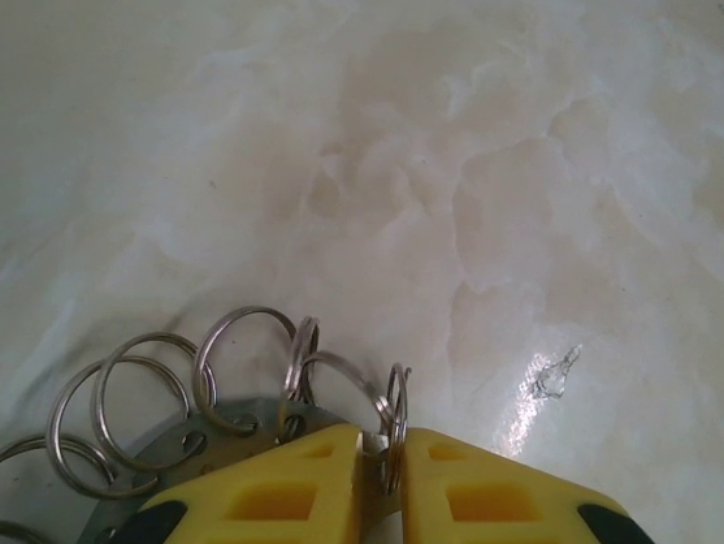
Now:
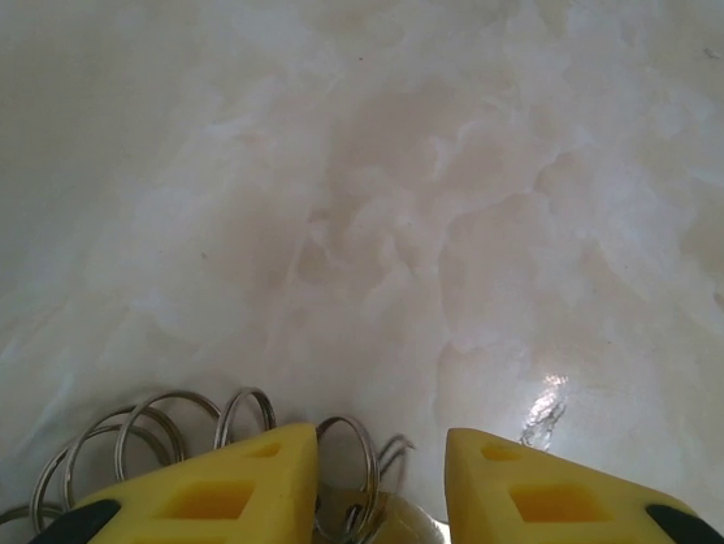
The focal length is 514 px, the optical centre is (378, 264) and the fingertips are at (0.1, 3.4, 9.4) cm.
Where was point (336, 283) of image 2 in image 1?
[349, 217]
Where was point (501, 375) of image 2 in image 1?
[516, 317]
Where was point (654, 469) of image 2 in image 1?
[667, 415]
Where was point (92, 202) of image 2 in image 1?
[94, 125]
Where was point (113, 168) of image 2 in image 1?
[116, 91]
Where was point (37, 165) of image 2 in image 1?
[35, 84]
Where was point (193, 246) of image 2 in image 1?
[200, 174]
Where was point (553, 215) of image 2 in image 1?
[567, 161]
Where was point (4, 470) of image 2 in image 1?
[4, 397]
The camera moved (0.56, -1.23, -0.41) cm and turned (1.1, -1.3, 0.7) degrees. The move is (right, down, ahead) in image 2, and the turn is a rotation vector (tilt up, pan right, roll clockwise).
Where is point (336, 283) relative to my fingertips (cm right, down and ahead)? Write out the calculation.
In image 1: (349, 217)
Lens distortion: small
Without the rotation = (349, 217) rotated by (-1.1, 1.3, -0.7) degrees = (360, 227)
Shift in y = 227 − 283 = -56 px
Pixels from centre = 227 − 264 = -37 px
Depth = (focal length × move down − pixels from centre × move ahead) / shift = (514 × (-1.23) − (-37) × (-0.41)) / (-56) = (-632.22 − 15.17) / (-56) = -647.39 / (-56) = 11.6 cm
Right of the camera = (x − centre x) × depth / focal length = (336 − 378) × 11.6 / 514 = -0.9 cm
Down from the camera = (y − centre y) × depth / focal length = (283 − 264) × 11.6 / 514 = 0.4 cm
Offset = (right, down, depth) − fingertips = (-0.9, 0.4, 11.6) − (0.1, 3.4, 9.4) = (-1.0, -3.0, 2.2) cm
Between the fingers? no
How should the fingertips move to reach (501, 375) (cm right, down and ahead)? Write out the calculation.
In image 1: (516, 317)
Lens distortion: small
Without the rotation = (516, 317) rotated by (-1.1, 1.3, -0.7) degrees = (530, 326)
Shift in y = 326 − 375 = -49 px
Pixels from centre = 326 − 264 = 62 px
Depth = (focal length × move down − pixels from centre × move ahead) / shift = (514 × (-1.23) − 62 × (-0.41)) / (-49) = (-632.22 − (-25.42)) / (-49) = -606.8 / (-49) = 12.4 cm
Right of the camera = (x − centre x) × depth / focal length = (501 − 378) × 12.4 / 514 = 3.0 cm
Down from the camera = (y − centre y) × depth / focal length = (375 − 264) × 12.4 / 514 = 2.7 cm
Offset = (right, down, depth) − fingertips = (3.0, 2.7, 12.4) − (0.1, 3.4, 9.4) = (2.9, -0.7, 3.0) cm
Between the fingers? no
